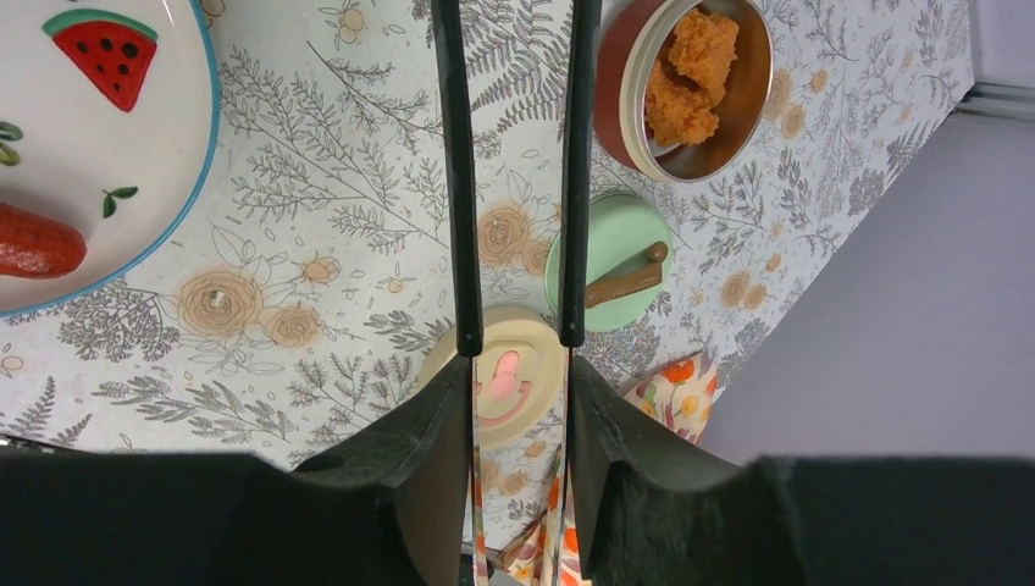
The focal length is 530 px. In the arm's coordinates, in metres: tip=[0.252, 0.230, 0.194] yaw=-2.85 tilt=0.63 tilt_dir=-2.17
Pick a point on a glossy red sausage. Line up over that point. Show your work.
Glossy red sausage: at (40, 243)
Spot straight below the gripper: (357, 191)
Error right in the picture ≈ -0.134 m
Error up in the picture ≈ 0.009 m, after correcting for the viewing angle (in raw pixels, the point is below the landing spot)
Picture right, in the arm's axes = (cos(yaw), sin(yaw)) = (cos(-2.85), sin(-2.85)) = (-0.958, -0.287)
Picture up, in the arm's axes = (-sin(yaw), cos(yaw)) = (0.287, -0.958)
Move = error right × picture right + error up × picture up = -0.134 × (-0.958, -0.287) + 0.009 × (0.287, -0.958) = (0.131, 0.030) m
New position = tip + move = (0.252, 0.230) + (0.131, 0.030) = (0.383, 0.260) m
Distance to move = √(0.131² + 0.030²) = 0.134 m
Lined up to begin with (within 0.02 m)? 0.134 ≥ 0.02, so no
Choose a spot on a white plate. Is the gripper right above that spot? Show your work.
White plate: at (95, 149)
Spot straight below the gripper: (357, 191)
Error right in the picture ≈ -0.108 m
Error up in the picture ≈ 0.039 m
Picture right, in the arm's axes = (cos(yaw), sin(yaw)) = (cos(-2.85), sin(-2.85)) = (-0.958, -0.287)
Picture up, in the arm's axes = (-sin(yaw), cos(yaw)) = (0.287, -0.958)
Move = error right × picture right + error up × picture up = -0.108 × (-0.958, -0.287) + 0.039 × (0.287, -0.958) = (0.115, -0.006) m
New position = tip + move = (0.252, 0.230) + (0.115, -0.006) = (0.367, 0.224) m
Distance to move = √(0.115² + (-0.006)²) = 0.115 m
Lined up (within 0.02 m)? 0.115 ≥ 0.02, so no
